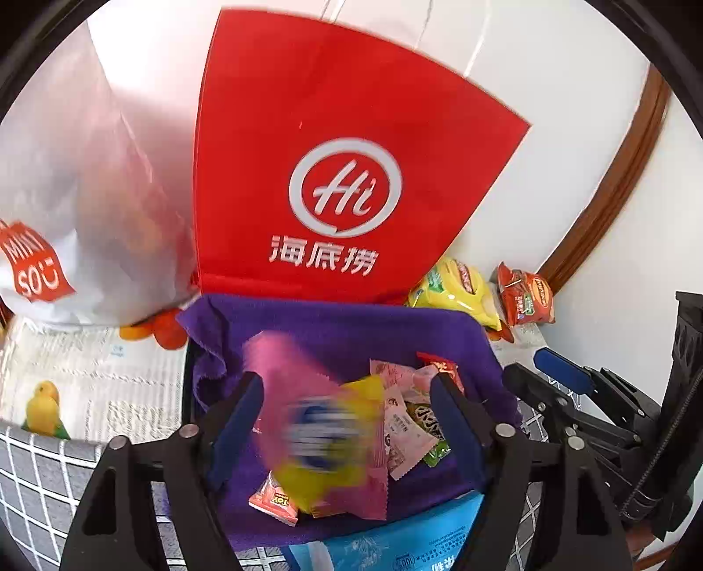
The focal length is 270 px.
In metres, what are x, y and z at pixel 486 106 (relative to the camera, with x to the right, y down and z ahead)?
(0.097, -0.138, 0.131)

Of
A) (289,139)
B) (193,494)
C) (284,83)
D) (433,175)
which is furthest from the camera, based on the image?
(433,175)

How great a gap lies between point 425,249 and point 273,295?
152 mm

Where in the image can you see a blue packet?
(396, 540)

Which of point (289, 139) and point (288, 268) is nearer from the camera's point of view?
point (289, 139)

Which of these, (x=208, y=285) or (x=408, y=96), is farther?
(x=208, y=285)

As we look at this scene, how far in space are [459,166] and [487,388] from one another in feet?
0.82

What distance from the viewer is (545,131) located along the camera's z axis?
0.871 feet

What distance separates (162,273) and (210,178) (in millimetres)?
110

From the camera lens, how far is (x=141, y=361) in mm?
195

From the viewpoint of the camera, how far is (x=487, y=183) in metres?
0.18

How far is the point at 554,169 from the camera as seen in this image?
32.4cm

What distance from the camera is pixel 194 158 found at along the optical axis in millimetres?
141

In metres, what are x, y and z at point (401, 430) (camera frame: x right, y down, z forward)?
(0.048, 0.109, 0.216)

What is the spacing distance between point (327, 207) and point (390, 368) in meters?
0.16

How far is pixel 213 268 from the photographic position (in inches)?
8.68

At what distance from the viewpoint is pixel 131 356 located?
0.19m

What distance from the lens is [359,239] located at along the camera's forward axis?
224 millimetres

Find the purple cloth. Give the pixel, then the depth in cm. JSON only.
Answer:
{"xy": [334, 330], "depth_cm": 28.4}
